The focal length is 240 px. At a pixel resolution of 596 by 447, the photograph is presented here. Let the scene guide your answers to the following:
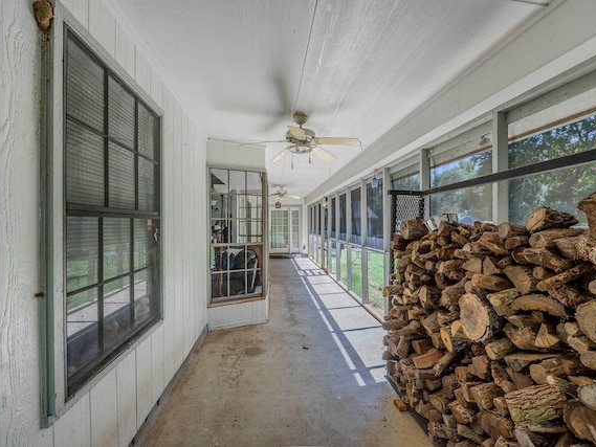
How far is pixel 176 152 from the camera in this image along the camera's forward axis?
224cm

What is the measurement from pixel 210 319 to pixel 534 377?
3.19 meters

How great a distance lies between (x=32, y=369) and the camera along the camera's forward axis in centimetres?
94

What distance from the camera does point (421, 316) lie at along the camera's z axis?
1.73 m

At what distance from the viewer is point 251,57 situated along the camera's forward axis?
164 cm

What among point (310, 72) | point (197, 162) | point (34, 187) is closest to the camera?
point (34, 187)

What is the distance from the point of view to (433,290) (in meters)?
1.60

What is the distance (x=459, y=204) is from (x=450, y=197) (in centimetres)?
13

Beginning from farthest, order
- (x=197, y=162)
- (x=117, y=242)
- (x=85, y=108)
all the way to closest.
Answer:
(x=197, y=162) > (x=117, y=242) > (x=85, y=108)

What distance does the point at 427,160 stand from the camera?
8.44 ft

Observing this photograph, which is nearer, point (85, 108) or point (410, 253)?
point (85, 108)

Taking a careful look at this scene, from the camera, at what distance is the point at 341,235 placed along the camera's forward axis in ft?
18.4

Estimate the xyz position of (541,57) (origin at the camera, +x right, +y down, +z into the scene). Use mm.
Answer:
(1297, -886, 1226)

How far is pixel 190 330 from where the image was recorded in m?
2.59

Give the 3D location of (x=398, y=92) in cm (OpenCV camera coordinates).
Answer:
(87, -112, 203)

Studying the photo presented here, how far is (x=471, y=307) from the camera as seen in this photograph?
3.95ft

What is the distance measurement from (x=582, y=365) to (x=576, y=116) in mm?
1341

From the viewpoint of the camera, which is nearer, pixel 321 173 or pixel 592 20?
pixel 592 20

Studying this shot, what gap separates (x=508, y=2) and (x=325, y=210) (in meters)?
6.16

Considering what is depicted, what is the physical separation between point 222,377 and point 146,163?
1988 millimetres

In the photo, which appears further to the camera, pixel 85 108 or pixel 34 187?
pixel 85 108

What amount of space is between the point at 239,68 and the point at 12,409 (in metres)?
2.05

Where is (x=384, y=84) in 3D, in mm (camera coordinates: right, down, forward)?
(708, -1123, 1909)
